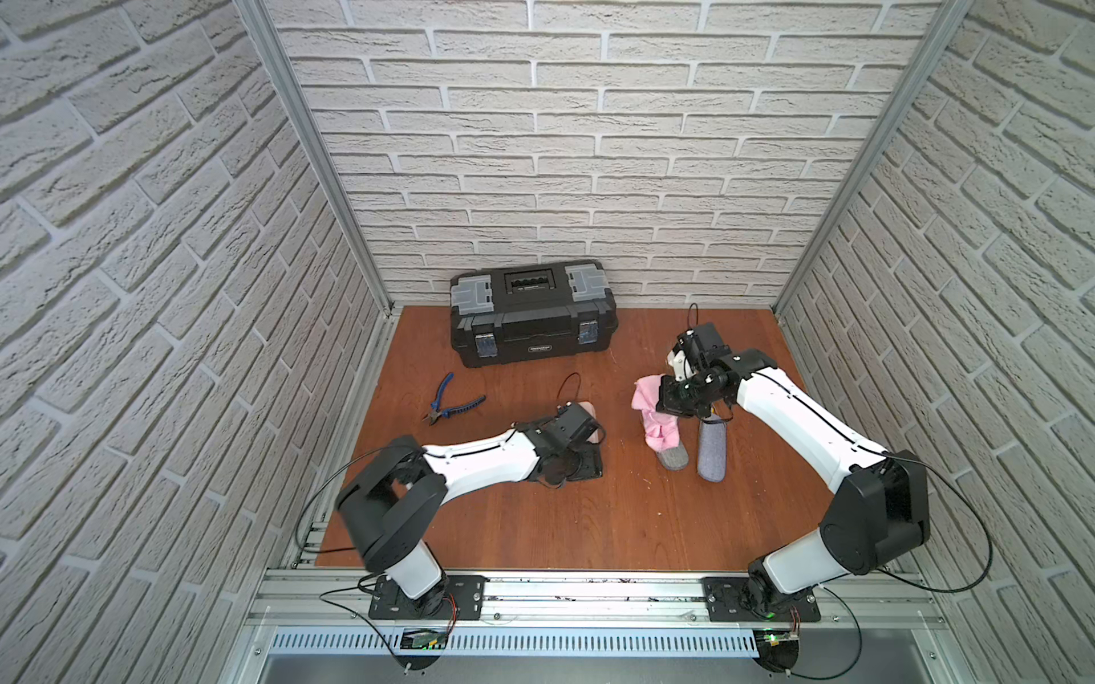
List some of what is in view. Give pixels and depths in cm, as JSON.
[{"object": "black plastic toolbox", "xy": [529, 312], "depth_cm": 97.4}, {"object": "blue handled pliers", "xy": [435, 413], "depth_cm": 98.6}]
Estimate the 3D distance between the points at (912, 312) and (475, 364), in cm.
94.9
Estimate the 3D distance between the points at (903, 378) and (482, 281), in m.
0.93
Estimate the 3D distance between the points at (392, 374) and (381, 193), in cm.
45.1
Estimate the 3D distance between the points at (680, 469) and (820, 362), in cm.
51.5
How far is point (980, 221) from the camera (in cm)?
66.3
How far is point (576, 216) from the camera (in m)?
1.05
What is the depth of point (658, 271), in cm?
118.3
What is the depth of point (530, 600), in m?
0.77
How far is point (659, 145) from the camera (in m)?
0.91
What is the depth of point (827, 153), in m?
0.91
